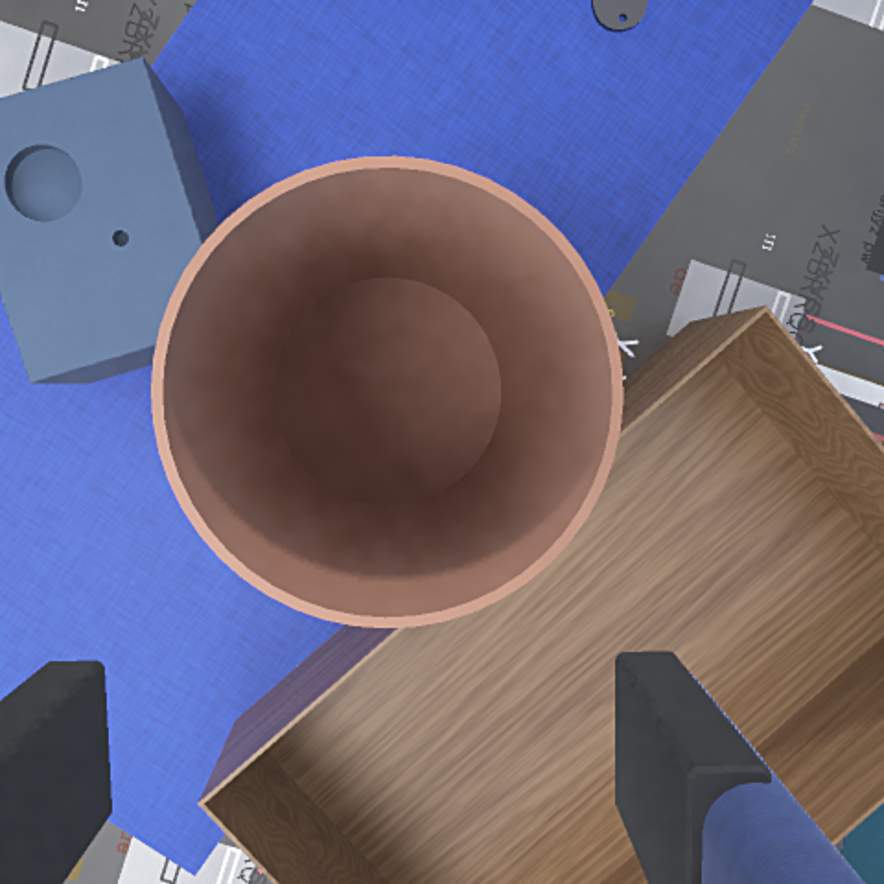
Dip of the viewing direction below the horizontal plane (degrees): 85
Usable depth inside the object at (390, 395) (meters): 0.19
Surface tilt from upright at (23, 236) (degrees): 90
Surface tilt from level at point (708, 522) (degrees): 0
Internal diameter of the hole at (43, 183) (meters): 0.03
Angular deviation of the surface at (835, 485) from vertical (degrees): 1
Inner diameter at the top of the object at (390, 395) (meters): 0.12
